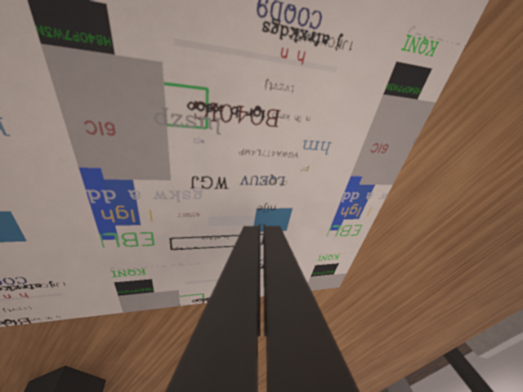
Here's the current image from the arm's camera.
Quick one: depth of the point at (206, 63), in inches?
2.9 in
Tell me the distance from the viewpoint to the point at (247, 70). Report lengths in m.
0.079 m
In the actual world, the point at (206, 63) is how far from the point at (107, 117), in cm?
3.8 cm
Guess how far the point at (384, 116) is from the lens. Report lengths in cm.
10.0 cm
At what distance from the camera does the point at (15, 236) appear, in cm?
9.3 cm
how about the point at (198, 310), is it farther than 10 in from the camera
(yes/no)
no
